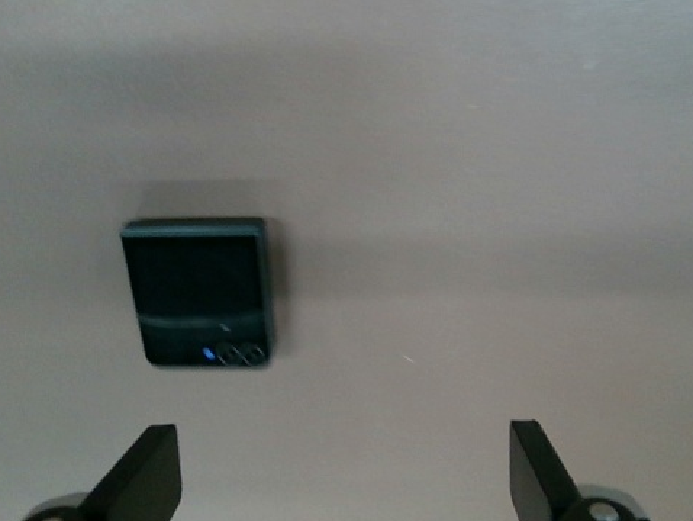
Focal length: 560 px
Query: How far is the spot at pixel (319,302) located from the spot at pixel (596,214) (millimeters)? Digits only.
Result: 152
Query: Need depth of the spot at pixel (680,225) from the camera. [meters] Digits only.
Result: 0.274
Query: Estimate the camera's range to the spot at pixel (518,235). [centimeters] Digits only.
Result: 28.4
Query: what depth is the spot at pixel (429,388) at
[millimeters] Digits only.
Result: 324
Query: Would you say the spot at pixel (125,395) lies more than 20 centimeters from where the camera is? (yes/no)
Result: Yes.
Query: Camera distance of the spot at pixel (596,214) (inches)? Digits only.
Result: 10.9
